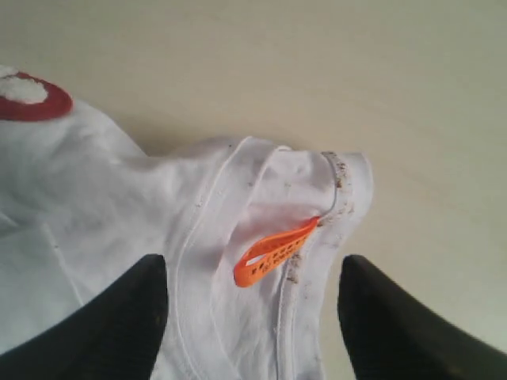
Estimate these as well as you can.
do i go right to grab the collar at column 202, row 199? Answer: no
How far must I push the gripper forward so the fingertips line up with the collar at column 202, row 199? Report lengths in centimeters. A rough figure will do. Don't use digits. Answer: six centimetres
